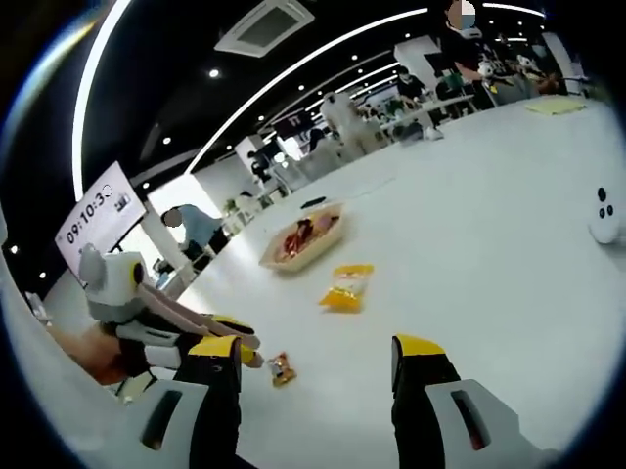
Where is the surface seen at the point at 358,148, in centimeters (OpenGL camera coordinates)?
(48.4, 108.8, -219.1)

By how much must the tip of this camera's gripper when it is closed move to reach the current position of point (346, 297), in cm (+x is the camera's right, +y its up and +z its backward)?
(2.2, -0.6, -9.3)

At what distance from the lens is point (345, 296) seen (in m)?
0.222

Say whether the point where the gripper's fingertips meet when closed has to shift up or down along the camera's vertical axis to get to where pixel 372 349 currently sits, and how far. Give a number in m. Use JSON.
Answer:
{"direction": "down", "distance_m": 0.041}

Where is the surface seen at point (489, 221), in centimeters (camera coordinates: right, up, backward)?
(21.3, 2.6, -18.8)

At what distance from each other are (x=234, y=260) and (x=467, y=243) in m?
0.716

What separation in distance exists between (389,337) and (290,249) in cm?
30.4

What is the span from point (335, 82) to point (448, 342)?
6.329 m

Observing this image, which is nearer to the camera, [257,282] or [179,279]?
[257,282]

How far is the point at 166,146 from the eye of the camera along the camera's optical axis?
3.138m

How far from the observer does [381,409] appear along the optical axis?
110 mm

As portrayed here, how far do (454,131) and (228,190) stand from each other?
5417 mm

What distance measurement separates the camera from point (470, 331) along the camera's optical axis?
118 millimetres

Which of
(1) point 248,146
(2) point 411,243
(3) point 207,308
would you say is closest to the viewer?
(2) point 411,243

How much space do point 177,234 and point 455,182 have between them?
17.329 feet

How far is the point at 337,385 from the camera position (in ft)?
0.489

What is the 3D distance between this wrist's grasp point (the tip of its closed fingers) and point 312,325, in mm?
117

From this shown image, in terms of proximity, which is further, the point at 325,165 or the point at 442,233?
the point at 325,165

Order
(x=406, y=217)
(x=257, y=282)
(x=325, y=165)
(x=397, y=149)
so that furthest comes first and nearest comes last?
(x=325, y=165) → (x=397, y=149) → (x=257, y=282) → (x=406, y=217)

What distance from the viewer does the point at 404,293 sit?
7.76 inches

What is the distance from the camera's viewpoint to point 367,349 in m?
0.167

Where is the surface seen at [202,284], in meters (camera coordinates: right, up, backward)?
(-0.448, -0.169, -0.718)

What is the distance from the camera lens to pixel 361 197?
507 mm

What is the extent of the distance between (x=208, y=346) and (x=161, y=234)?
5.207 metres

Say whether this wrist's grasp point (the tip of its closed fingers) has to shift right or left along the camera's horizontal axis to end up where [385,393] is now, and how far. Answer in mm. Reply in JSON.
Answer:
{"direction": "right", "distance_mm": 41}

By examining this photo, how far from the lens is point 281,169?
2.461m
